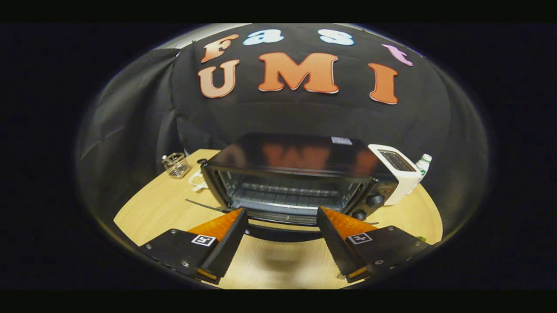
Is the spot at pixel (241, 94) farther from the camera than the spot at pixel (307, 211), or is it the other way around?
(A) the spot at pixel (307, 211) (B) the spot at pixel (241, 94)
B

I want to know how far the spot at pixel (286, 199) is from the camera.
(A) 46 inches (B) 26 inches (C) 14 inches (D) 82 inches
C

The spot at pixel (241, 94) to the spot at pixel (327, 129), how far?
(A) 17 inches (B) 11 inches
A

Need depth of the spot at pixel (260, 125) from the camera.
(A) 26 inches (B) 49 inches (C) 14 inches
A

Compare the depth of the spot at pixel (327, 129) and the spot at pixel (313, 152); which is closer to the camera?
(A) the spot at pixel (327, 129) (B) the spot at pixel (313, 152)
B

From this vantage point, how far off is the spot at pixel (283, 154)?
(A) 12 inches (B) 28 inches (C) 18 inches (D) 8 inches
A

